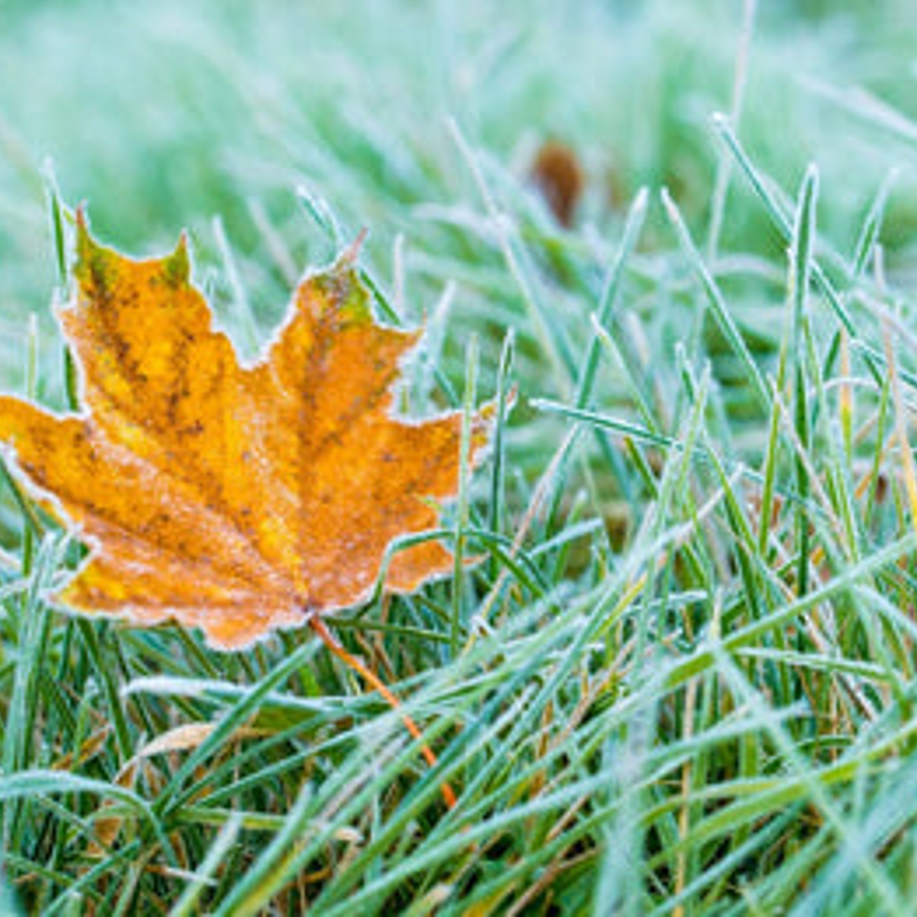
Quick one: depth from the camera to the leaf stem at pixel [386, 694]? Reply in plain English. The estimated depth of the leaf stem at pixel [386, 694] from the camera is 362 mm.
